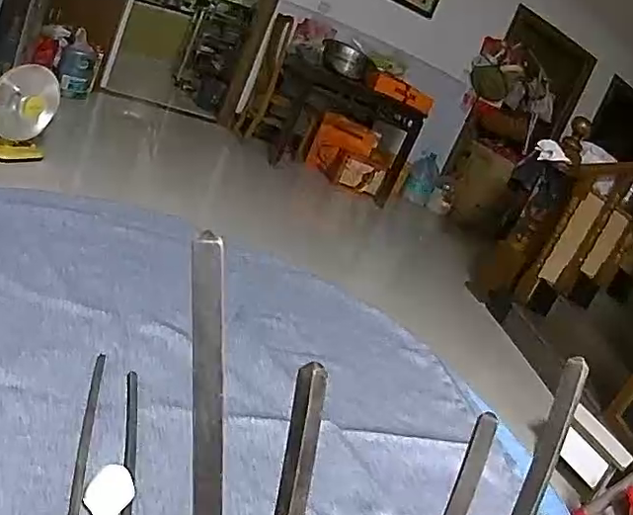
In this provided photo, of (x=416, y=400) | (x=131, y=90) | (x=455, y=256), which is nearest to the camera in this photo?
(x=416, y=400)

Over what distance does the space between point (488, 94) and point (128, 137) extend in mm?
2810

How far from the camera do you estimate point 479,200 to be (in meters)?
4.58

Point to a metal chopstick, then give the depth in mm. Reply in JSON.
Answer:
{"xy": [206, 419], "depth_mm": 123}

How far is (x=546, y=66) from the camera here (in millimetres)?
4598

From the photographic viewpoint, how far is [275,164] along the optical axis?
13.244ft

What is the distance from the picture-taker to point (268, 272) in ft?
2.34

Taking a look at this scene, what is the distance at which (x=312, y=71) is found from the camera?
12.855 feet

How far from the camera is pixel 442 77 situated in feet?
14.83

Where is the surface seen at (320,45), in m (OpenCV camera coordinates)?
(0.082, -1.492, 4.076)

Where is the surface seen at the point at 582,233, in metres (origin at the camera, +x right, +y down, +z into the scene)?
(1.405, -0.199, 3.000)

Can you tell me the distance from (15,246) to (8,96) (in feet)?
6.98

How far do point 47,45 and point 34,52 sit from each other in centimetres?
13.5

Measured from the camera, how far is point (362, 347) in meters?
0.64

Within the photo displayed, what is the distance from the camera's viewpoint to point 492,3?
4382 millimetres

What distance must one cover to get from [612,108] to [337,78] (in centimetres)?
257.4

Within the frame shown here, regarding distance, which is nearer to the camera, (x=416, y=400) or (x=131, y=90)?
(x=416, y=400)

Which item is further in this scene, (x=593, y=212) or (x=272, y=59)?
(x=272, y=59)
